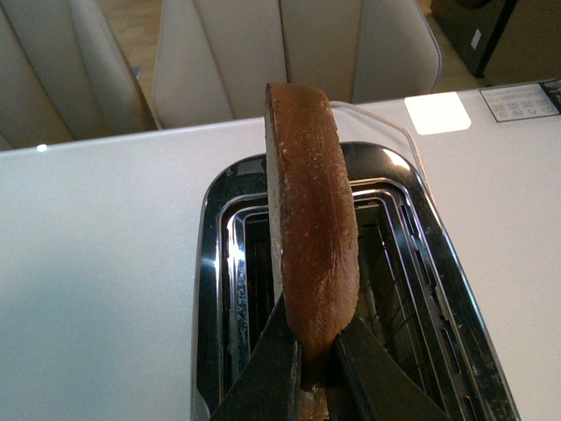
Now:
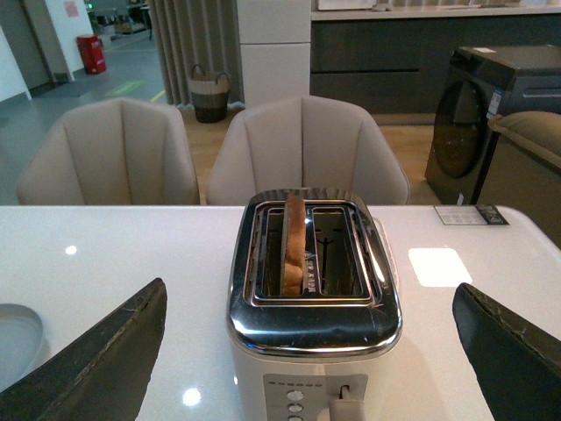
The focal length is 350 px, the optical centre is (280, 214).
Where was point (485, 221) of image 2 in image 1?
[555, 109]
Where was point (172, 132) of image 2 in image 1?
[78, 11]
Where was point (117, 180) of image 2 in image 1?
[31, 95]
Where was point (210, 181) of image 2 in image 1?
[156, 89]
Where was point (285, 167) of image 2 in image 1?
[259, 47]
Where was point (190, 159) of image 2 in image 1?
[119, 54]
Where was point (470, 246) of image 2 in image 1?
[535, 152]
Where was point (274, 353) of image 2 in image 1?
out of view
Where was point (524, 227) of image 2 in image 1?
out of view
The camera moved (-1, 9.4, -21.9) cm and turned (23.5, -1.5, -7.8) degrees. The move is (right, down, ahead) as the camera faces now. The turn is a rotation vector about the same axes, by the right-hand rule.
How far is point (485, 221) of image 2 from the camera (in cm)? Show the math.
Same point in image 1: (555, 109)
Lens distortion: small
Without the rotation = (555, 109) rotated by (-23.5, 1.5, 7.8) degrees = (568, 294)
Shift in x = 568 - 485 = 83 px
Pixels from centre = 568 - 280 = 288 px
Depth = (focal length * move right - pixels from centre * move ahead) / shift = (350 * (-1) - 288 * (-21.9)) / 83 = (-350 - (-6307.2)) / 83 = 5957.2 / 83 = 71.8 cm
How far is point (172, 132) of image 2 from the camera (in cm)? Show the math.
Same point in image 1: (78, 11)
Lens distortion: small
Without the rotation = (78, 11) rotated by (-23.5, 1.5, 7.8) degrees = (133, 154)
Shift in x = 133 - 172 = -39 px
Pixels from centre = 133 - 280 = -147 px
Depth = (focal length * move right - pixels from centre * move ahead) / shift = (350 * (-1) - (-147) * (-21.9)) / (-39) = (-350 - 3219.3) / (-39) = -3569.3 / (-39) = 91.5 cm
